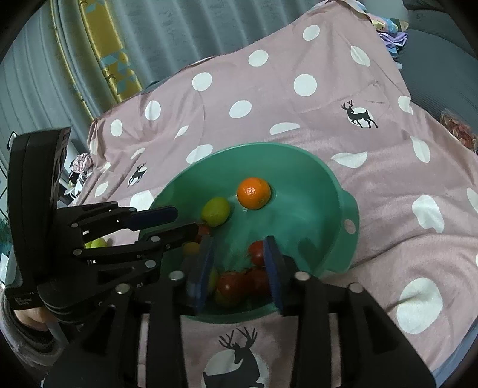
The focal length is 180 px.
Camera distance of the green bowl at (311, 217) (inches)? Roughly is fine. 8 inches
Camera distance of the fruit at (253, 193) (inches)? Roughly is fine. 9 inches
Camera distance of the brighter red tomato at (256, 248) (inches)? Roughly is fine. 7 inches
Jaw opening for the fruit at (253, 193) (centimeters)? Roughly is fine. 4 centimeters
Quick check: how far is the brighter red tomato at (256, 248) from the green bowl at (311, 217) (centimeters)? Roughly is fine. 8 centimeters
